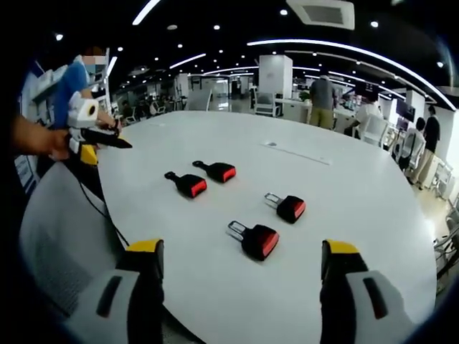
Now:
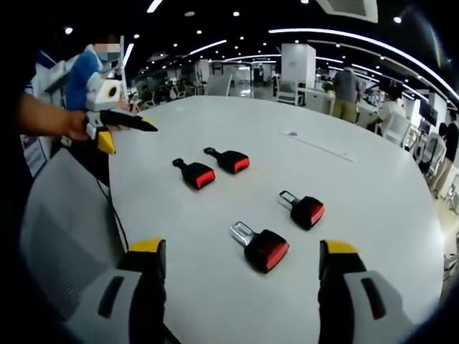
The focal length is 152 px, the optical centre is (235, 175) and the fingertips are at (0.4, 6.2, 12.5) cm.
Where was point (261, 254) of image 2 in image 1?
[256, 244]
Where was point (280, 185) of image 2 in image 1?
[264, 189]
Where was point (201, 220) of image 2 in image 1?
[198, 223]
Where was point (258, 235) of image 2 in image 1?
[251, 230]
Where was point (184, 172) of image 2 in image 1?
[178, 183]
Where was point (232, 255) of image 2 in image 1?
[229, 249]
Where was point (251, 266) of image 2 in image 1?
[248, 256]
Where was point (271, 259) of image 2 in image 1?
[266, 247]
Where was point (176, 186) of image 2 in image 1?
[171, 196]
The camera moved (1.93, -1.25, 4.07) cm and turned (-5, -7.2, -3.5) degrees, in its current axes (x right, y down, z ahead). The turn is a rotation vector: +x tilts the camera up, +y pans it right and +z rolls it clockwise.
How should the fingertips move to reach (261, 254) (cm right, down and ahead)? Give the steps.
Same point in image 1: (256, 244)
Lens distortion: too large to triangulate
Depth ≈ 17.2 cm
Right of the camera ≈ 3.3 cm
Down from the camera ≈ 10.0 cm
Offset = (right, down, depth) - fingertips = (3.3, 10.0, 17.2) - (0.4, 6.2, 12.5) = (2.9, 3.8, 4.7) cm
Between the fingers? no
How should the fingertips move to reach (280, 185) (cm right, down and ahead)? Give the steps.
Same point in image 1: (264, 189)
Lens distortion: small
Corrected for the turn = (264, 189) rotated by (5, 7.2, 3.5) degrees = (284, 178)
Parallax in y = 178 - 185 = -7 px, too small to triangulate
Depth ≈ 31.0 cm
Right of the camera ≈ 9.6 cm
Down from the camera ≈ 2.2 cm
Offset = (right, down, depth) - fingertips = (9.6, 2.2, 31.0) - (0.4, 6.2, 12.5) = (9.2, -4.0, 18.5) cm
Between the fingers? no
